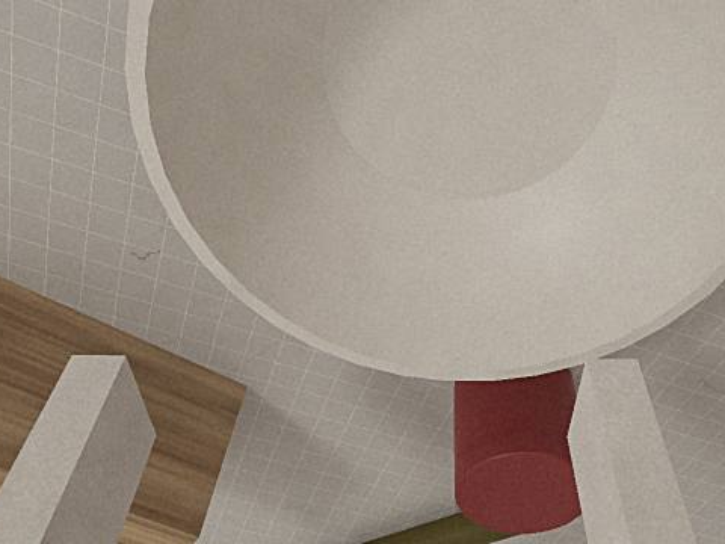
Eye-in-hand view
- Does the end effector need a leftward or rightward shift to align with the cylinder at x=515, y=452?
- right
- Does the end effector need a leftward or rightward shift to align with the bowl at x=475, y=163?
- right
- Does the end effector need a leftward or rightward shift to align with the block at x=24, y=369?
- left
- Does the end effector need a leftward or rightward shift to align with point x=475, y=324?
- right
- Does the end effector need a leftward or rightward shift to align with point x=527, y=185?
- right
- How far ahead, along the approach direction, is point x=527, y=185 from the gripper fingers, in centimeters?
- 4.7 centimeters
